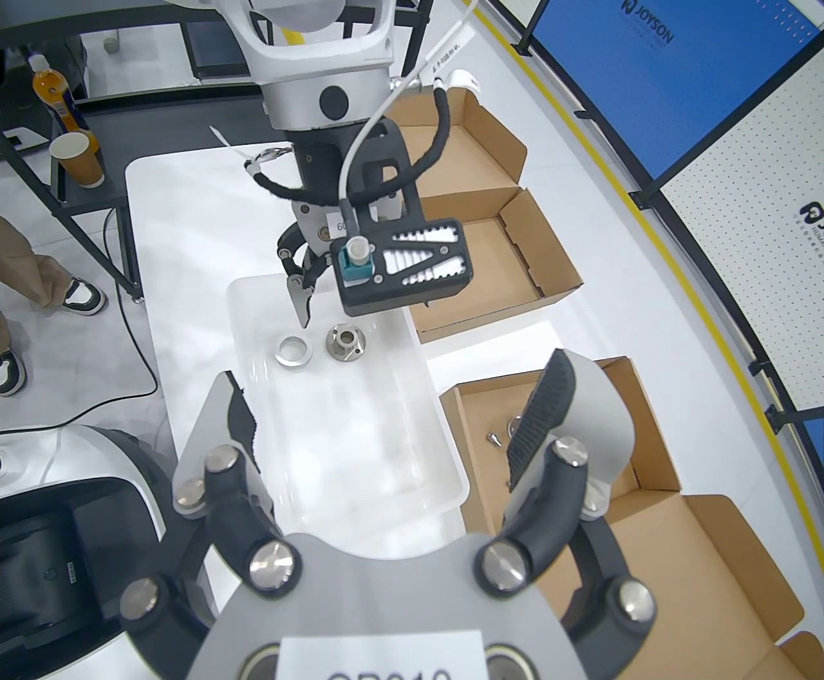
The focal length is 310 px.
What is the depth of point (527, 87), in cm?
185.2
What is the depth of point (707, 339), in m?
1.553
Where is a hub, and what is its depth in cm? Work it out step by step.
Position in the image: (346, 342)
Endpoints: (326, 343), (365, 343)
Size in pixels = 365 - 326 = 39 px
Physical size ≈ 5.3 cm
Distance from the camera = focal length · physical size / size in pixels = 310 · 5.3 / 39 = 42.1 cm
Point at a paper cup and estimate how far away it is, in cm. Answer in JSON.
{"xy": [78, 158], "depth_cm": 57.1}
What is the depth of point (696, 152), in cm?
145.2
